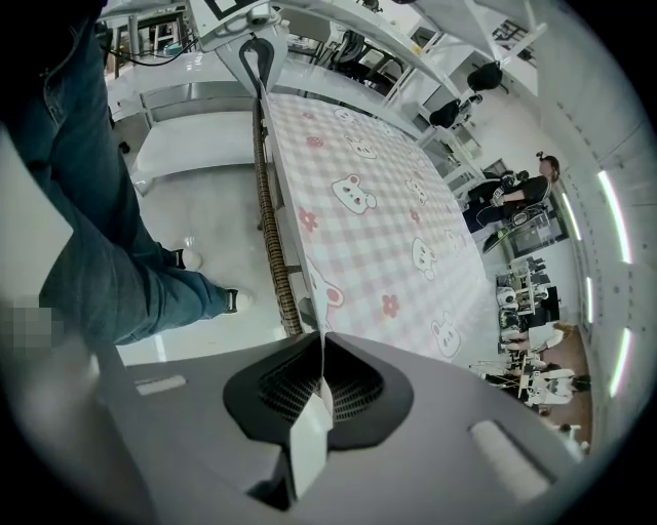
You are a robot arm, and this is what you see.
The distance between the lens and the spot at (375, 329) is 187 millimeters.
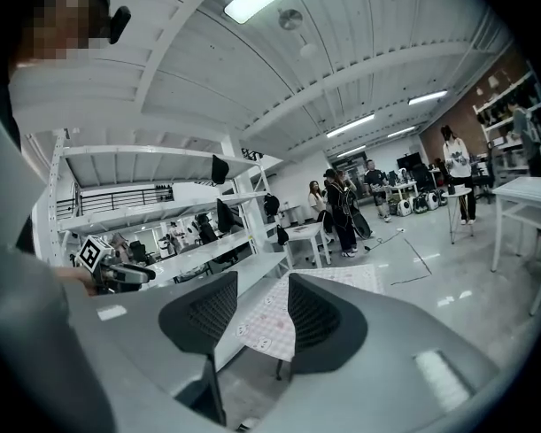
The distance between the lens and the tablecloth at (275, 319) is 618 millimeters.
